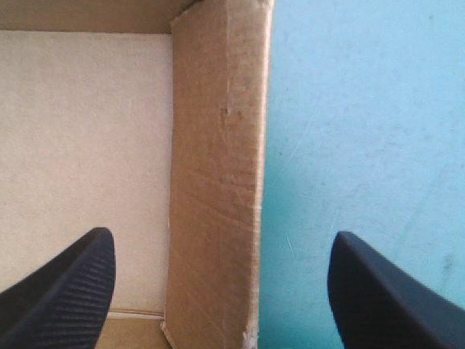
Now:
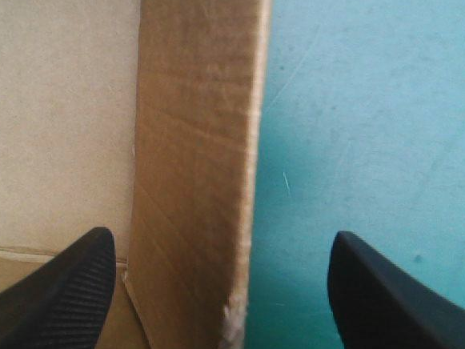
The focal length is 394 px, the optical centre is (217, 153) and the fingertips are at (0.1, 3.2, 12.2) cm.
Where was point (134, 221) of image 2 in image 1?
[170, 279]
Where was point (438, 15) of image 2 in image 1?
[400, 110]
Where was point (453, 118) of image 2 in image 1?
[419, 189]
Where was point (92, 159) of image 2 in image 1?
[134, 230]
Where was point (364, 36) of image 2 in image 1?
[343, 128]
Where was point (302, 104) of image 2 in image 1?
[298, 181]
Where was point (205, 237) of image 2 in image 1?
[229, 288]
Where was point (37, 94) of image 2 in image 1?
[92, 180]
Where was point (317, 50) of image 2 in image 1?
[307, 139]
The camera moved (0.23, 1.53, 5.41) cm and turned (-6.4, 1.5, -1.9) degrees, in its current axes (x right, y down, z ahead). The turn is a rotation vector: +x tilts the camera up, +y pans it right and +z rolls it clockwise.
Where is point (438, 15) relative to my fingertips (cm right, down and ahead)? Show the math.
Match in image 1: (400, 110)
Lens distortion: small
Corrected for the turn = (400, 110) rotated by (6.4, -1.5, 1.9) degrees = (393, 72)
Parallax in y = 72 − 15 = 57 px
Pixels from centre = 72 − 153 = -81 px
Depth = (focal length × move down − pixels from centre × move ahead) / parallax = (394 × 1.53 − (-81) × 5.41) / 57 = (602.82 − (-438.21)) / 57 = 1041.03 / 57 = 18.3 cm
Right of the camera = (x − centre x) × depth / focal length = (438 − 217) × 18.3 / 394 = 10.3 cm
Down from the camera = (y − centre y) × depth / focal length = (15 − 153) × 18.3 / 394 = -6.4 cm
Offset = (right, down, depth) − fingertips = (10.3, -6.4, 18.3) − (0.1, 3.2, 12.2) = (10.2, -9.6, 6.1) cm
Between the fingers? no
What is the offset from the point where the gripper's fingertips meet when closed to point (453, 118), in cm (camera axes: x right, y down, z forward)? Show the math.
Match in image 1: (419, 189)
Lens distortion: small
Corrected for the turn = (419, 189) rotated by (6.4, -1.5, 1.9) degrees = (405, 151)
Parallax in x = 405 − 453 = -48 px
Pixels from centre = 405 − 217 = 188 px
Depth = (focal length × move right − pixels from centre × move ahead) / parallax = (394 × 0.23 − 188 × 5.41) / (-48) = (90.62 − 1017.08) / (-48) = -926.46 / (-48) = 19.3 cm
Right of the camera = (x − centre x) × depth / focal length = (453 − 217) × 19.3 / 394 = 11.6 cm
Down from the camera = (y − centre y) × depth / focal length = (118 − 153) × 19.3 / 394 = -1.7 cm
Offset = (right, down, depth) − fingertips = (11.6, -1.7, 19.3) − (0.1, 3.2, 12.2) = (11.5, -4.9, 7.1) cm
Between the fingers? no
